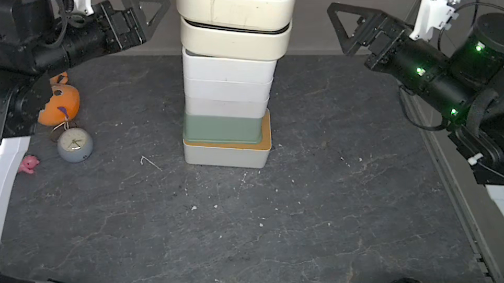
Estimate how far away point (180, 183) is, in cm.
95.4
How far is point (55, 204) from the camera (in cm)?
91.5
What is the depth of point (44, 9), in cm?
40.1
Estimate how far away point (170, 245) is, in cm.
85.4
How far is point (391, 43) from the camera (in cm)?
45.9
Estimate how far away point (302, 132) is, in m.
1.047
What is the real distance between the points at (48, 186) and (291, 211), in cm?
59.8
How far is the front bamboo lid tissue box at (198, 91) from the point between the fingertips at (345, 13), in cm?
33.2
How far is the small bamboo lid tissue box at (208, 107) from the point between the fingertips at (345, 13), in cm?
36.6
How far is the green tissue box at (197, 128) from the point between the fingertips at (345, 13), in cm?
44.4
